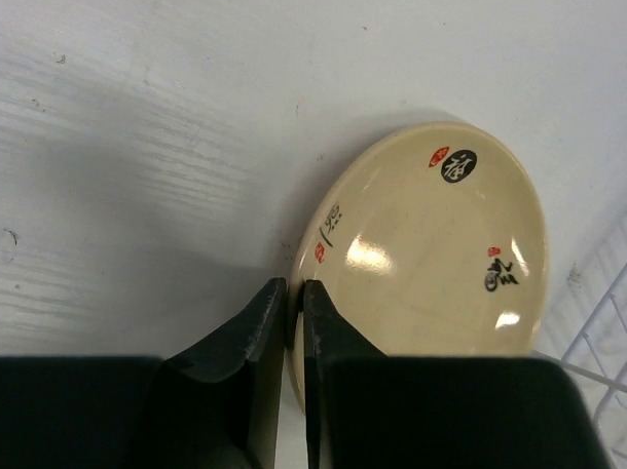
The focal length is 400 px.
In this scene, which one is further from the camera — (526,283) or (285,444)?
(526,283)

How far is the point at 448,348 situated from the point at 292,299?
0.097m

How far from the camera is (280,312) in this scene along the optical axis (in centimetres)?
12.6

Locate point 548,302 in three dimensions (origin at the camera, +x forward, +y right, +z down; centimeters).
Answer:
(24.3, 14.3, 4.1)

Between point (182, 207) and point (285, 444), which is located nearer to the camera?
point (182, 207)

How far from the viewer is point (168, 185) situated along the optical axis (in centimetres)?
13.3

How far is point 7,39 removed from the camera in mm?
108

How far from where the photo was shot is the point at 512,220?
19.8 centimetres

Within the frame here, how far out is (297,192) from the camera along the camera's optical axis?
155mm

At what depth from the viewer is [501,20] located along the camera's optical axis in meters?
0.187

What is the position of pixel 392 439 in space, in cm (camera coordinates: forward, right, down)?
(2.9, 0.6, 1.5)

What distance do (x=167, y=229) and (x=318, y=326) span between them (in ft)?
0.224

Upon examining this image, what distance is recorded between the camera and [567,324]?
0.258 meters

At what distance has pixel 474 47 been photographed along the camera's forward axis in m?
0.182

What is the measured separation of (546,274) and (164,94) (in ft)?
0.662

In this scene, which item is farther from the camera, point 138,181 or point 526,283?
point 526,283

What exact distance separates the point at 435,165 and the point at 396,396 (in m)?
0.151

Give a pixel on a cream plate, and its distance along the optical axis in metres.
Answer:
[428, 256], 0.182 metres
